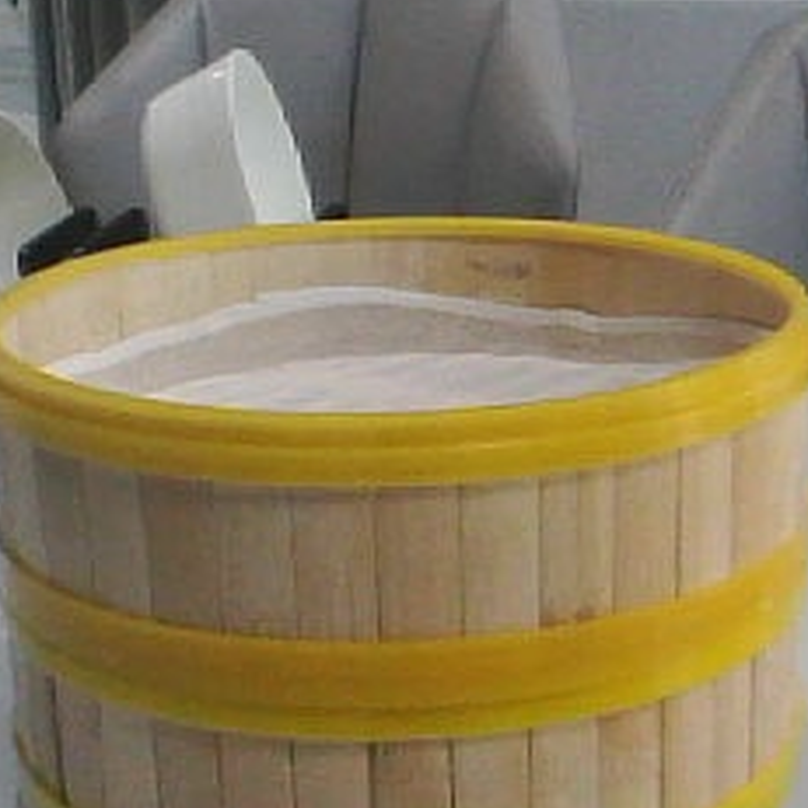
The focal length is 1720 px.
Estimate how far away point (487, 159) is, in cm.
148.4
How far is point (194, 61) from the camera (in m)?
1.569
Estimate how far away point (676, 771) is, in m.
0.411
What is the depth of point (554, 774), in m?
0.393
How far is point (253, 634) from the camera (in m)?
0.375
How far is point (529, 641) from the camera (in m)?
0.378
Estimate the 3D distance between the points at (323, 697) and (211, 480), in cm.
5.3
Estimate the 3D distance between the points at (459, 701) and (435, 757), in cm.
1.5
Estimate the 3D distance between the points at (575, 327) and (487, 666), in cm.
20.2
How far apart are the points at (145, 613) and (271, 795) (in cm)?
5.0
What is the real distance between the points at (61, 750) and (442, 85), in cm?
122.4
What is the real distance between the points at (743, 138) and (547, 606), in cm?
76.4
